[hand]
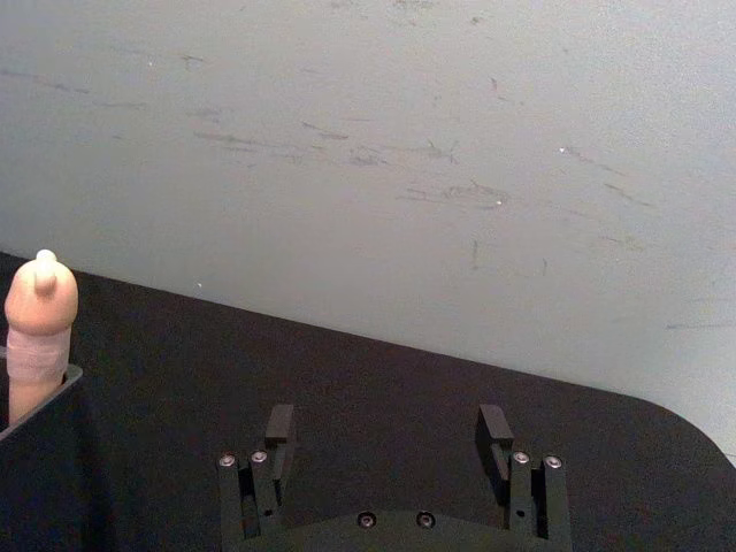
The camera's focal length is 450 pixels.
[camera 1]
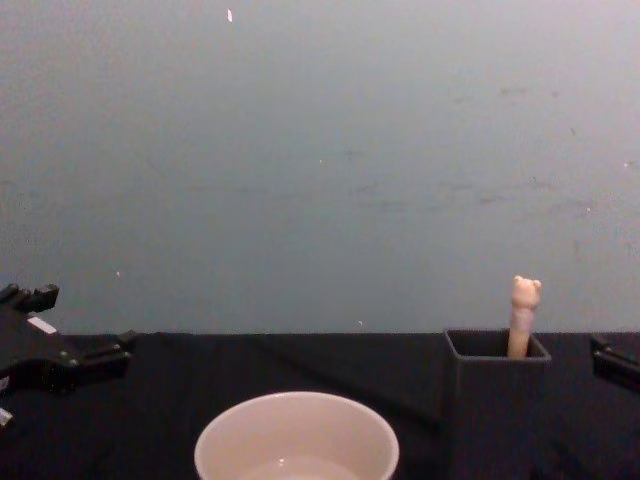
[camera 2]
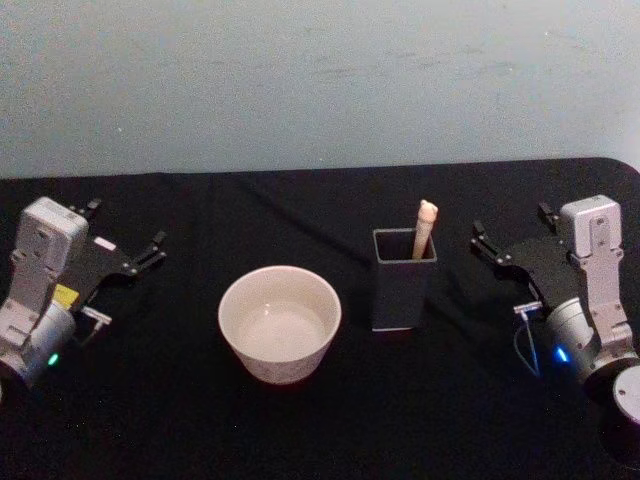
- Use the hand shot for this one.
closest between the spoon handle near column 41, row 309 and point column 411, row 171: the spoon handle near column 41, row 309
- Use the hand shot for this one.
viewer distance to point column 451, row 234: 15.6 inches
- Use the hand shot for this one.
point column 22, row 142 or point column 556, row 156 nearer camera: point column 556, row 156
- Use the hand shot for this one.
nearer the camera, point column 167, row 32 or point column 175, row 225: point column 167, row 32
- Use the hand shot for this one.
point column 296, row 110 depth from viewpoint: 14.8 inches
